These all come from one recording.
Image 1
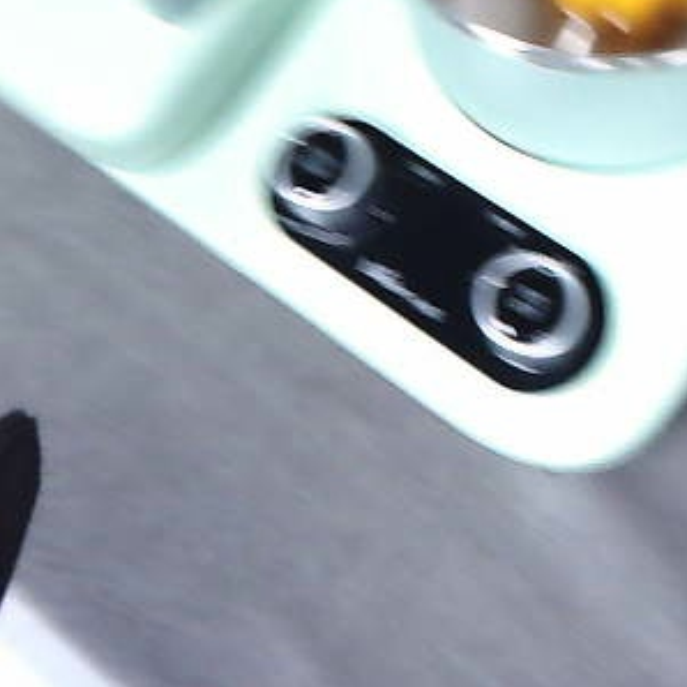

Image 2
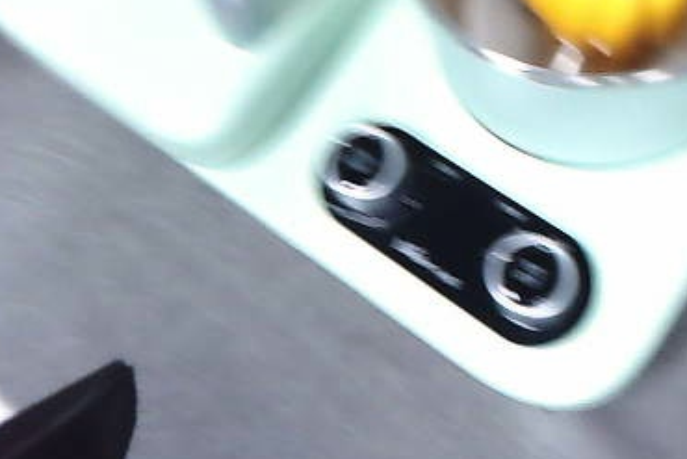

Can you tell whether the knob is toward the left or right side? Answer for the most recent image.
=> Right
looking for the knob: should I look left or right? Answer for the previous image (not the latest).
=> Right
